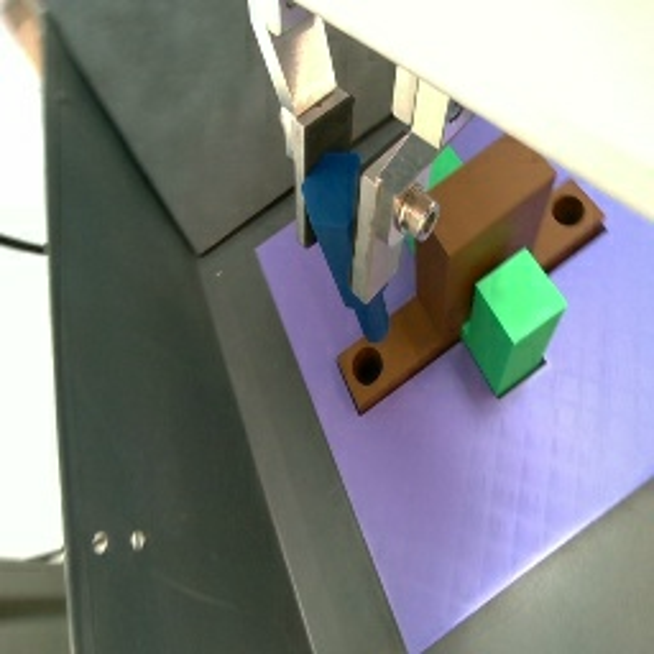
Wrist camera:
From the lens, the point at (29, 320) is about 409 millimeters away.
Judging by eye, the point at (553, 632) is 234 millimeters from the camera.
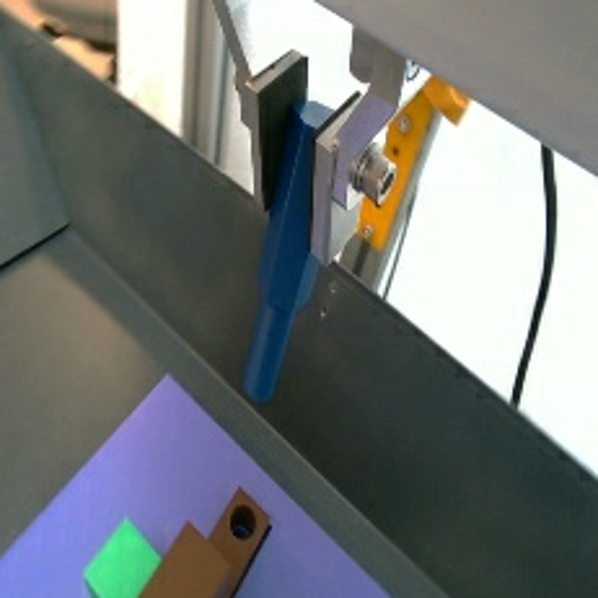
From the lens, the point at (586, 565) is about 300 millimeters away.
Judging by eye, the point at (169, 529) is 286 millimeters from the camera.
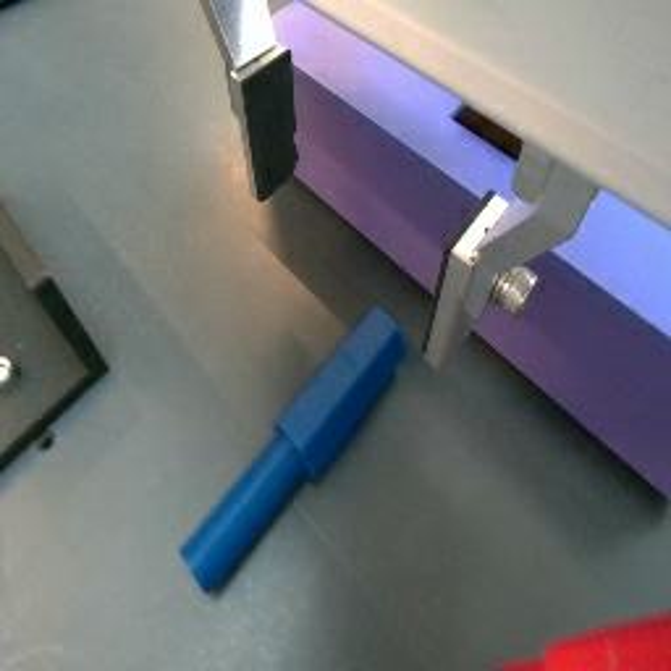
From the lens, the point at (163, 334) is about 185 millimeters away.
Judging by eye, the point at (352, 627) is 137 millimeters from the camera.
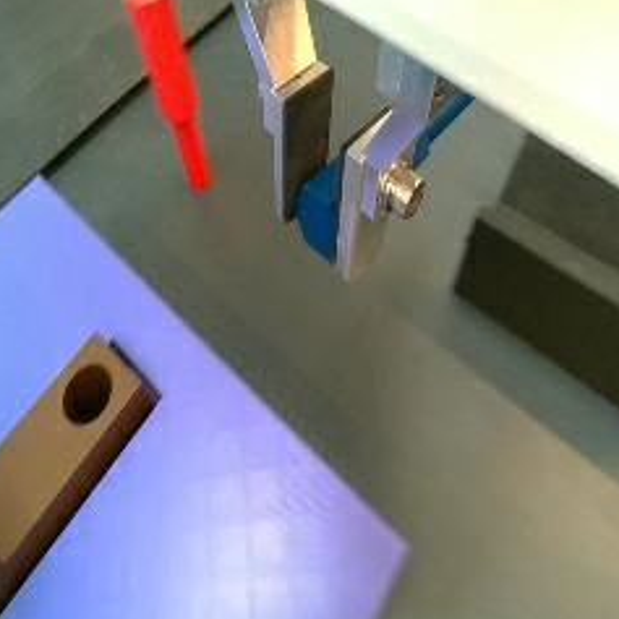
From the lens, the point at (387, 453) is about 203 millimeters away.
Judging by eye, the point at (502, 432) is 204 millimeters from the camera.
